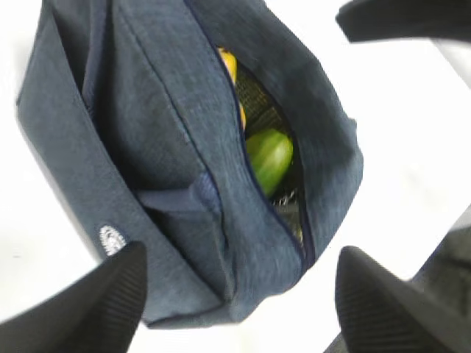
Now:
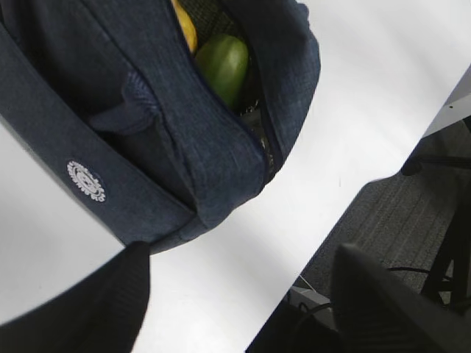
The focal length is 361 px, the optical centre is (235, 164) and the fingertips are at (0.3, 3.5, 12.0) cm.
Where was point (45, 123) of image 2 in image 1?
[92, 186]
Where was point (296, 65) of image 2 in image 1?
[340, 174]
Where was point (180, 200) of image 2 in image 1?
[210, 287]
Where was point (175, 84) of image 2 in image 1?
[234, 184]
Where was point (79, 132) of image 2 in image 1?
[125, 203]
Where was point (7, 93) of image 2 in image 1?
[61, 150]
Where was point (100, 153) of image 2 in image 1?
[140, 227]
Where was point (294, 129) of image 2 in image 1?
[330, 233]
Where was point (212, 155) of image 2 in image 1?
[258, 259]
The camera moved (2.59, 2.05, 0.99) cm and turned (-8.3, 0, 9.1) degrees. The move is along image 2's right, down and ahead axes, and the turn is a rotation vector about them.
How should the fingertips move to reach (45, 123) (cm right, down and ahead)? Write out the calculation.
In image 1: (92, 186)
Lens distortion: small
Without the rotation = (92, 186) rotated by (8.3, 0, -9.1) degrees = (94, 156)
Shift in x = 94 − 45 = 49 px
Pixels from centre = 94 − 235 = -141 px
Depth = (focal length × move right − pixels from centre × move ahead) ÷ shift = (361 × 2.59 − (-141) × 0.99) ÷ 49 = (934.99 − (-139.59)) ÷ 49 = 1074.58 ÷ 49 = 21.9 cm
Right of the camera ≈ -11.3 cm
Down from the camera ≈ -2.5 cm
From the fingertips = (right, down, depth) − fingertips = (-11.3, -2.5, 21.9) − (0.3, 3.5, 12.0) = (-11.6, -6.0, 9.9) cm
Would closing now pinch that exact spot? no
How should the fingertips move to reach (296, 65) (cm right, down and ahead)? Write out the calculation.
In image 1: (340, 174)
Lens distortion: small
Without the rotation = (340, 174) rotated by (8.3, 0, -9.1) degrees = (337, 105)
Shift in x = 337 − 296 = 41 px
Pixels from centre = 337 − 235 = 102 px
Depth = (focal length × move right − pixels from centre × move ahead) ÷ shift = (361 × 2.59 − 102 × 0.99) ÷ 41 = (934.99 − 100.98) ÷ 41 = 834.01 ÷ 41 = 20.3 cm
Right of the camera = (x − centre x) × depth ÷ focal length = (296 − 235) × 20.3 ÷ 361 = 3.4 cm
Down from the camera = (y − centre y) × depth ÷ focal length = (65 − 164) × 20.3 ÷ 361 = -5.6 cm
From the fingertips = (right, down, depth) − fingertips = (3.4, -5.6, 20.3) − (0.3, 3.5, 12.0) = (3.1, -9.1, 8.3) cm
Would closing now pinch that exact spot? no
